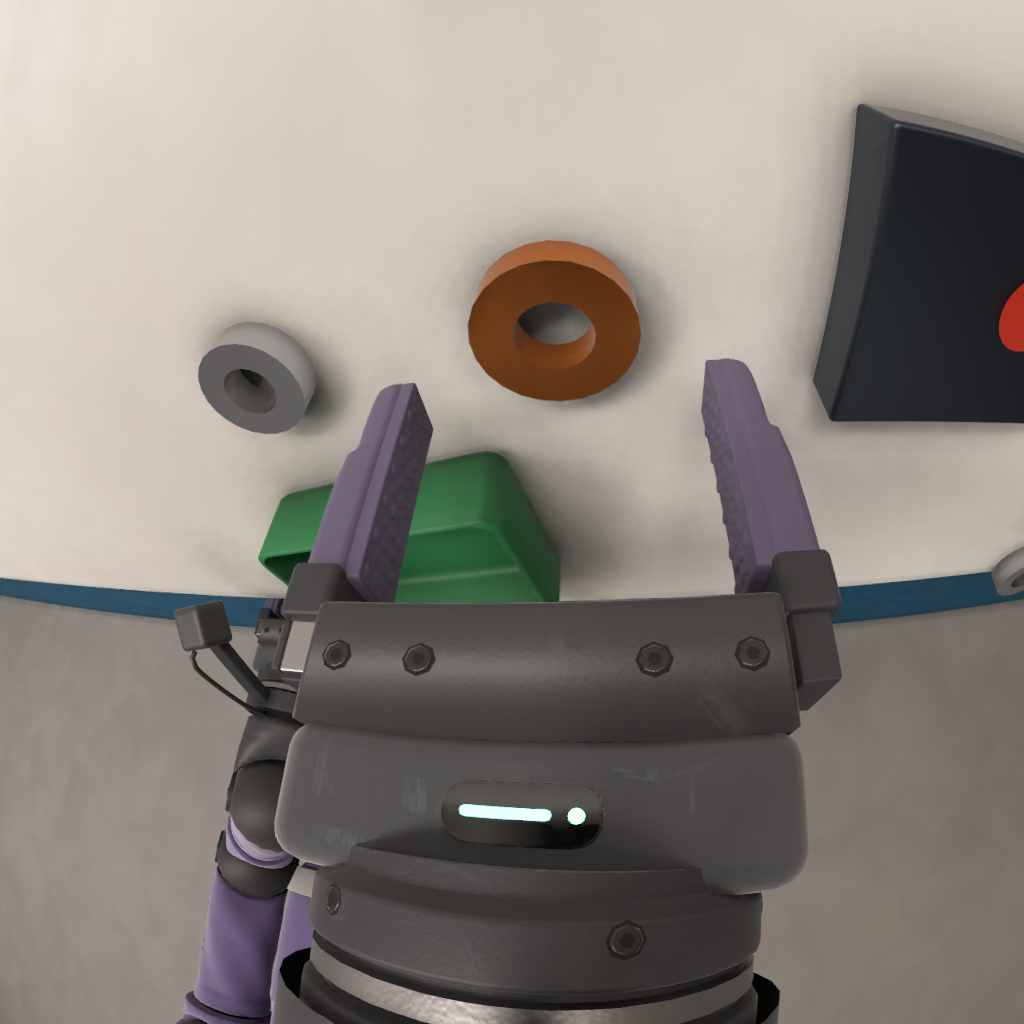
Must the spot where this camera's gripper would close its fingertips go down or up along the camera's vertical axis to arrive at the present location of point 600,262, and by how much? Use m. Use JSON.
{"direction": "up", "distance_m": 0.034}

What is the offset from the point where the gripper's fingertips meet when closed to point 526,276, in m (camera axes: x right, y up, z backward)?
(-0.008, 0.029, 0.006)

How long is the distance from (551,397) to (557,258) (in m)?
0.044

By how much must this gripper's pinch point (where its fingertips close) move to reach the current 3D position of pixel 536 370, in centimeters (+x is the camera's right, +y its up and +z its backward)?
(-0.5, 1.1, -1.8)

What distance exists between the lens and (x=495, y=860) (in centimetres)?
5.2

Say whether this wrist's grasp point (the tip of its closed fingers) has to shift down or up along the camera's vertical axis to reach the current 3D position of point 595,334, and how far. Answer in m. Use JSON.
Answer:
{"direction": "up", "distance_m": 0.018}

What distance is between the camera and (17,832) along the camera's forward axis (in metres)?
1.798

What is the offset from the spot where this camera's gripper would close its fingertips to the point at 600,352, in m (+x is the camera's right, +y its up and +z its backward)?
(0.012, 0.014, -0.011)

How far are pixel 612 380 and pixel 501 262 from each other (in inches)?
1.78

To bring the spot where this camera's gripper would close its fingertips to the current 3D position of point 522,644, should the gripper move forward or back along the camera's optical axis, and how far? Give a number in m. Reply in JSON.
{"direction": "back", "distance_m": 0.057}

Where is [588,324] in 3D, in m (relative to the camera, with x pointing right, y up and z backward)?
(0.022, 0.053, -0.144)

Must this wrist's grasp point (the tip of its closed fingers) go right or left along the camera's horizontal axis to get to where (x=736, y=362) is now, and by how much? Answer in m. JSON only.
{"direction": "right", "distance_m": 0.039}

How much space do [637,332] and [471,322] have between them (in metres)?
0.044

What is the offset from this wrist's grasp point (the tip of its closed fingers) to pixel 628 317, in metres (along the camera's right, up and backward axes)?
(0.018, 0.021, -0.001)

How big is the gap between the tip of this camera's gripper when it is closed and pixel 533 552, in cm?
8.6

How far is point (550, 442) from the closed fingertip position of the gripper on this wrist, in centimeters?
5.8

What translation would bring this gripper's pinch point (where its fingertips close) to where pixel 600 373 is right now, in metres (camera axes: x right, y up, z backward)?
(0.013, 0.010, -0.017)

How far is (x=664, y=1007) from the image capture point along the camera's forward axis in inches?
1.34

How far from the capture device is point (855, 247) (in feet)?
0.333

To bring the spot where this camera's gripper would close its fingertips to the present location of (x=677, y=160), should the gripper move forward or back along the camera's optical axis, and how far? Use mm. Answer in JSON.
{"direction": "back", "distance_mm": 24}
